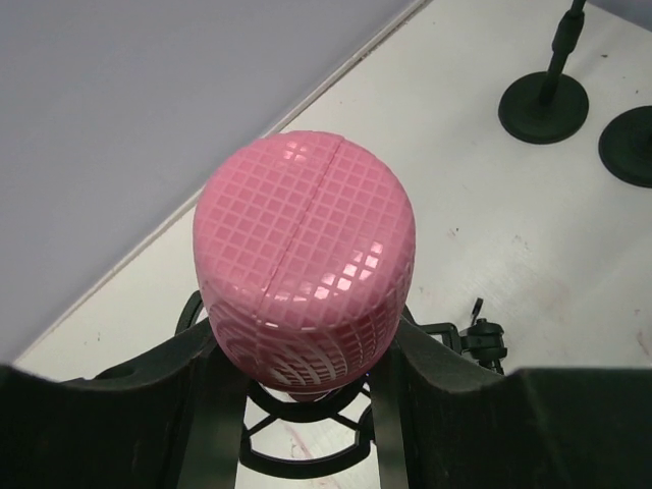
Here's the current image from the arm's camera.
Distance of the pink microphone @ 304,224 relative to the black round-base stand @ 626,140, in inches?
Roughly 22.3 inches.
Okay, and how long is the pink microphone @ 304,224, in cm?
Maybe 6.2 centimetres.
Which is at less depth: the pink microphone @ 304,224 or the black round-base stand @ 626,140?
The pink microphone is in front.
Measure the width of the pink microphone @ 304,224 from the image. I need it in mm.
The pink microphone @ 304,224: about 42 millimetres.
